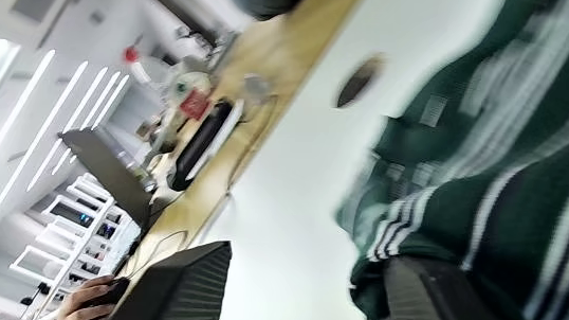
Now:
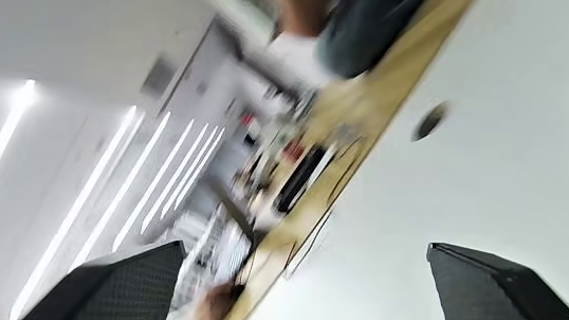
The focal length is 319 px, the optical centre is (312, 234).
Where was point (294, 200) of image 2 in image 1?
[195, 171]
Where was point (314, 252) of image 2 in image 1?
hidden
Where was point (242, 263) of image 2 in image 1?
[133, 245]
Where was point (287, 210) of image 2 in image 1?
[186, 182]
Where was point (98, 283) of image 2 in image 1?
on the gripper
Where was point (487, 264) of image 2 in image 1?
on the gripper
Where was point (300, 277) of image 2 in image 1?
hidden
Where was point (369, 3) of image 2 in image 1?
out of view
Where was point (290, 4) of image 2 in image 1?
out of view
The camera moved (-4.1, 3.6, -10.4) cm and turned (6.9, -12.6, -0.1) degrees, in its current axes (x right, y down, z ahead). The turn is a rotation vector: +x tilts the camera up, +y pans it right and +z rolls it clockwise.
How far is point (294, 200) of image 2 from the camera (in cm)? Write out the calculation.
In image 1: (195, 171)
Lens distortion: small
Without the rotation = (195, 171) rotated by (-6.9, 12.6, 0.1) degrees = (271, 212)
Parallax in x = 271 − 294 = -23 px
Pixels from centre = 271 − 312 = -41 px
Depth = (focal length × move right − pixels from centre × move ahead) / parallax = (319 × (-4.1) − (-41) × (-10.4)) / (-23) = (-1307.9 − 426.4) / (-23) = -1734.3 / (-23) = 75.4 cm
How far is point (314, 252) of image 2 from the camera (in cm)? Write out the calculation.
In image 1: hidden, so can't triangulate
Estimated depth ≈ 44.1 cm
